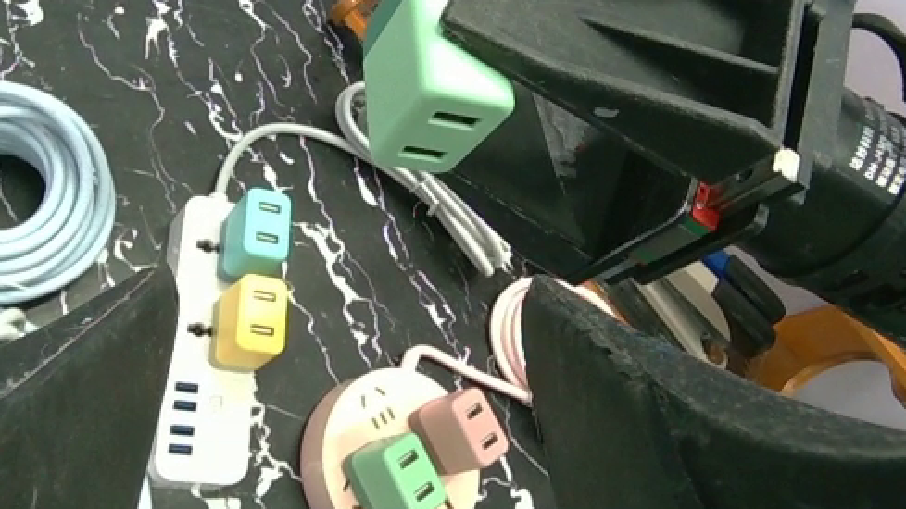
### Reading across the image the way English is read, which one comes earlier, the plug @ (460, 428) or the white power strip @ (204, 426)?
the white power strip

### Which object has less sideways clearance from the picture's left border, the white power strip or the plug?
the white power strip

